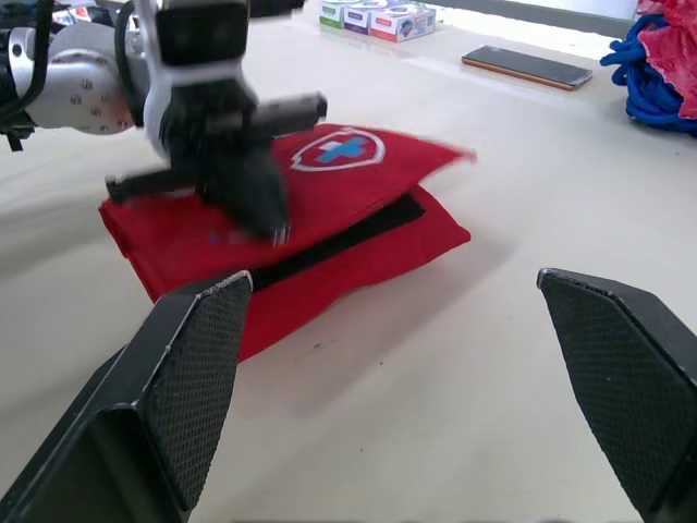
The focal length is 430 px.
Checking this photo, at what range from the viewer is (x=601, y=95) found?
501mm

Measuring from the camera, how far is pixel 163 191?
0.749ft

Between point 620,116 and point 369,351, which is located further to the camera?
point 620,116

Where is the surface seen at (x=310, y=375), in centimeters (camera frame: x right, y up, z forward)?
(-2.2, -5.8, 22.1)

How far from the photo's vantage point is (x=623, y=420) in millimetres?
72

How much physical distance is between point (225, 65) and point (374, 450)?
202 mm

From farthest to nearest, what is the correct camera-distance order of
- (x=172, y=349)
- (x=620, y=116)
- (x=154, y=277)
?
1. (x=620, y=116)
2. (x=154, y=277)
3. (x=172, y=349)

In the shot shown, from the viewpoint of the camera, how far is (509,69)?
0.545m

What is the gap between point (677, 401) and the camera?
0.060 meters

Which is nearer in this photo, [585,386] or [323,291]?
[585,386]

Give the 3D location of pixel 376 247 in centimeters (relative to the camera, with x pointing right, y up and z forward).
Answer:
(1.4, 0.9, 24.5)

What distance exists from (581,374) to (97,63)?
30.4cm

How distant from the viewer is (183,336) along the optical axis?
67mm

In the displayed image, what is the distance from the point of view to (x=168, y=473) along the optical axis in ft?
0.201

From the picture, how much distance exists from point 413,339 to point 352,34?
0.617 m

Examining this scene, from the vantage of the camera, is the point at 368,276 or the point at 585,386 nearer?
the point at 585,386

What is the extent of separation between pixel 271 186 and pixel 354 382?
0.107 meters

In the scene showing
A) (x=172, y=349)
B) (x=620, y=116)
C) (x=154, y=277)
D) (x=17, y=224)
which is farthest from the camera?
(x=620, y=116)

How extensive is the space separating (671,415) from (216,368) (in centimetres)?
7.3

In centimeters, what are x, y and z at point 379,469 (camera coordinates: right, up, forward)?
(1.2, -9.0, 18.4)

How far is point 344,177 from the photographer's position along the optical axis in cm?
24.1

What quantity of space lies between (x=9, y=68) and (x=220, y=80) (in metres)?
0.140

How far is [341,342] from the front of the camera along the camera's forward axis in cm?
23.6
